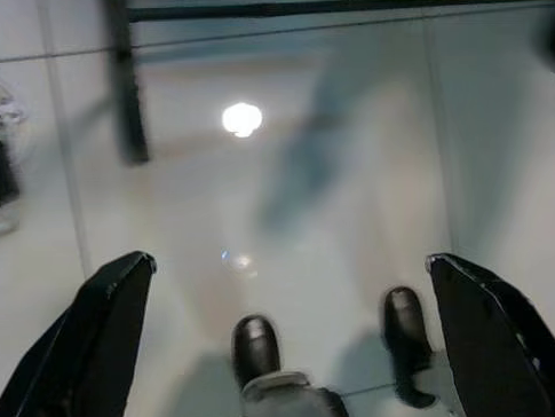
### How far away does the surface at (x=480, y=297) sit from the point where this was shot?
3.6in

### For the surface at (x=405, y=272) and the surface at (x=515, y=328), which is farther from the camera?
The surface at (x=405, y=272)

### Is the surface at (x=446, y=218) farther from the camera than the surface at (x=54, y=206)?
Yes

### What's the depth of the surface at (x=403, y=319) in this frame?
25.7in

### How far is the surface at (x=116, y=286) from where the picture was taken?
3.5in

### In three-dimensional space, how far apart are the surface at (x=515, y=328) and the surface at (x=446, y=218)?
25.8in

